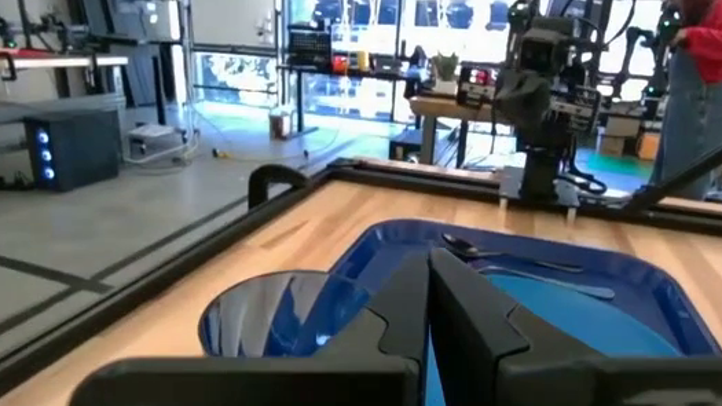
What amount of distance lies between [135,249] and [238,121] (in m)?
2.860

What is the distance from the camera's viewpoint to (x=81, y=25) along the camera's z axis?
154.51 inches

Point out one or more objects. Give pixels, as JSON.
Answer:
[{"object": "person", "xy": [710, 63]}]

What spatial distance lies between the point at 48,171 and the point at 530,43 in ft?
11.752

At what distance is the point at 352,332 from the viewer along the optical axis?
6.6cm

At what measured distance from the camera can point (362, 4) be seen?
4.430 m

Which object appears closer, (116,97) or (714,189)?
(714,189)

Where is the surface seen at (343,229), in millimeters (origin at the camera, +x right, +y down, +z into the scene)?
(-24, 36, 624)

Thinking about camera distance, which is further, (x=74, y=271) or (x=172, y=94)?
(x=172, y=94)

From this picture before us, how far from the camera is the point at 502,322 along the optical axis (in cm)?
6.8

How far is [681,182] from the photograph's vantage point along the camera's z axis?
2.127ft

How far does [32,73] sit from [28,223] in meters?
1.491

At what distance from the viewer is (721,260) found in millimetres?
574

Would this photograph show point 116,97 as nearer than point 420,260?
No

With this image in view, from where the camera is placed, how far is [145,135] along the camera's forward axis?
3.894 metres

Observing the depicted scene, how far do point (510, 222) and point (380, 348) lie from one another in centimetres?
65.9

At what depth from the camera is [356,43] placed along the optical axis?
14.892 feet

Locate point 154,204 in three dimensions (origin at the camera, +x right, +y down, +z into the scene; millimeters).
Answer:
(-1388, 8, 3076)
